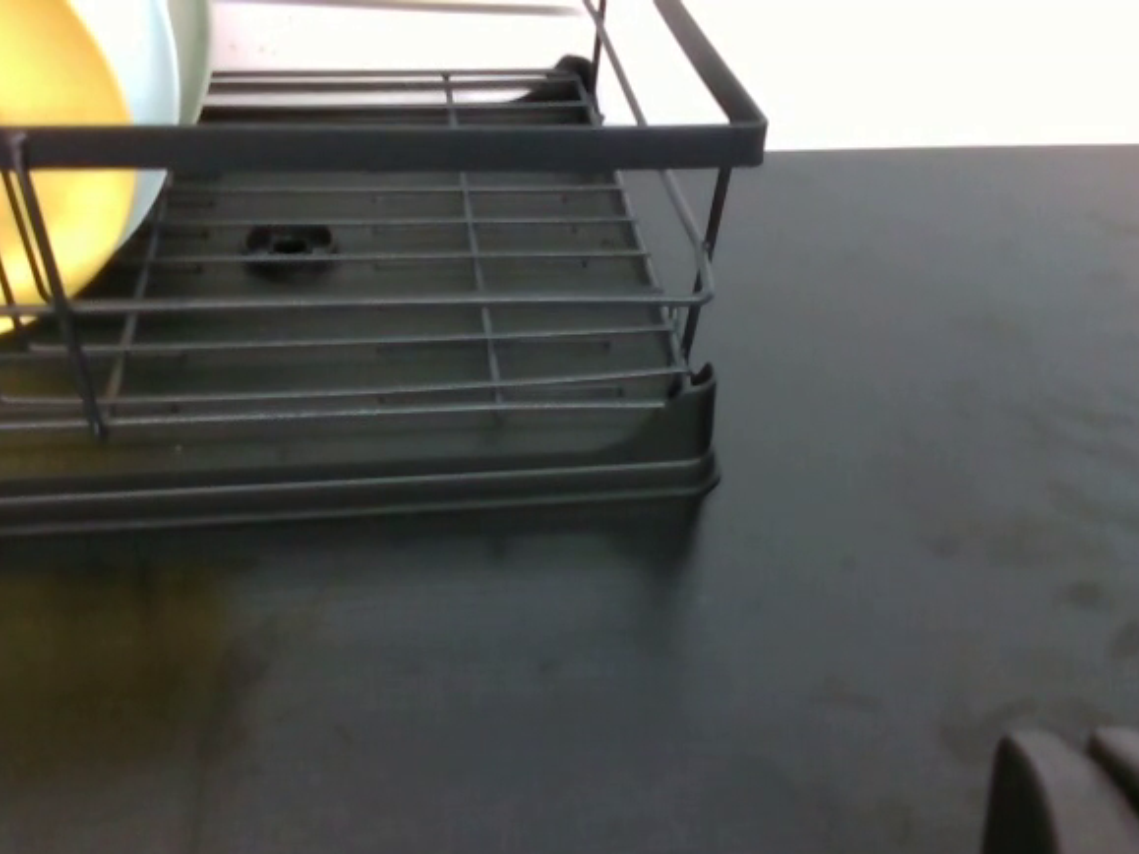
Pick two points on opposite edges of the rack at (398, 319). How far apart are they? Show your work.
Actual size ≈ 20.5 cm
Edge pixels: (39, 281), (714, 246)
Apparent size = √((714 - 39)² + (281 - 246)²) = 676 px
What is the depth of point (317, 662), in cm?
34.1
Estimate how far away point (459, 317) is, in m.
0.459
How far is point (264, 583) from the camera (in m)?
0.362
